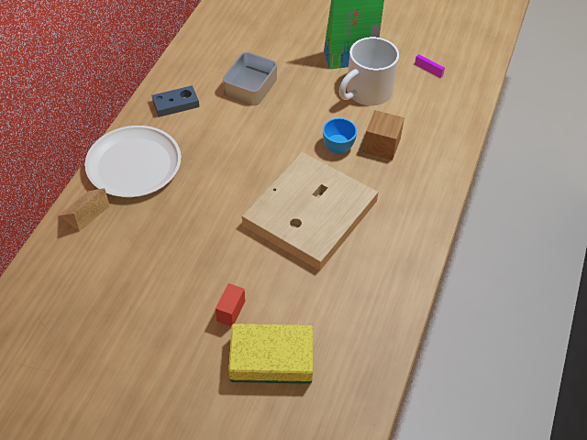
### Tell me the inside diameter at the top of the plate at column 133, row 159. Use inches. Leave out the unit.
5.2

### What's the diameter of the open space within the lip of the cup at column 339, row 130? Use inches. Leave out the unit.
1.8

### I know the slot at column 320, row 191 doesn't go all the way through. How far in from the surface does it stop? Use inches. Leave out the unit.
0.7

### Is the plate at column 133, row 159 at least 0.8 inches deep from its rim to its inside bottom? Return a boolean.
false

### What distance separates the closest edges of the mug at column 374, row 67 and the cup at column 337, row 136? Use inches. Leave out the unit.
1.9

